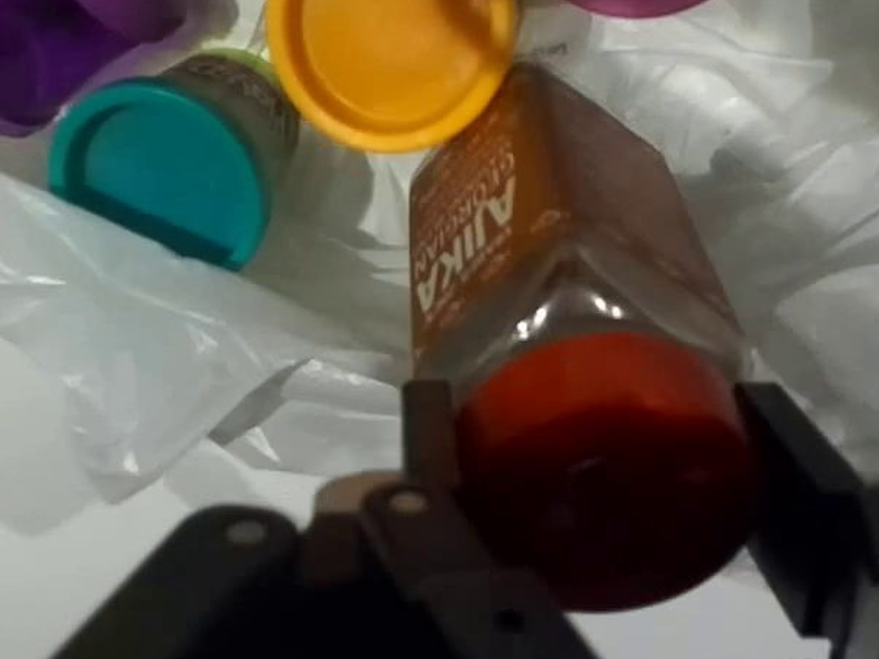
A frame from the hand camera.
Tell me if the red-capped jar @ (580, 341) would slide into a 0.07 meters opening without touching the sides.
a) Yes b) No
a) Yes
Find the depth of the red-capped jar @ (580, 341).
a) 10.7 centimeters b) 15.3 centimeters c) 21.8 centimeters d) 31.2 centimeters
b) 15.3 centimeters
